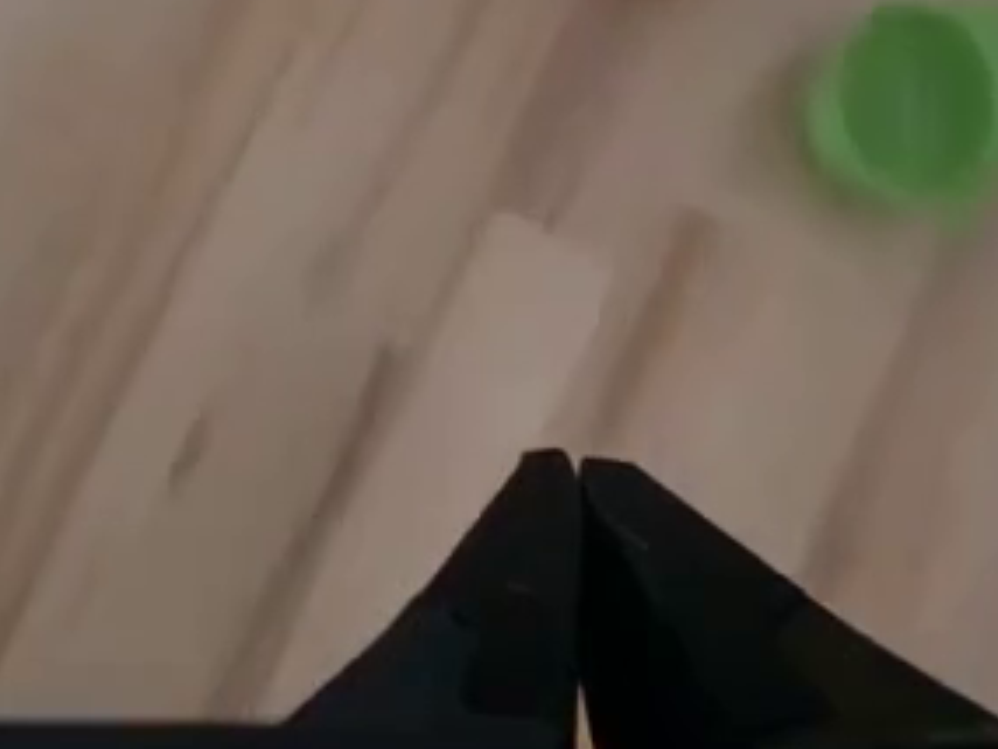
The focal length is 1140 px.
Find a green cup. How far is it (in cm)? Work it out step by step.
Location: (957, 82)
Endpoints: (966, 5), (973, 201)
Apparent size = √((973 - 966)² + (201 - 5)²) = 196 px
True size ≈ 5.7 cm
Distance from the camera = focal length · true size / apparent size = 1140 · 5.7 / 196 = 33.2 cm
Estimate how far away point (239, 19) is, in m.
0.317
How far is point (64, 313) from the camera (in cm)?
30.7
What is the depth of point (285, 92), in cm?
31.9
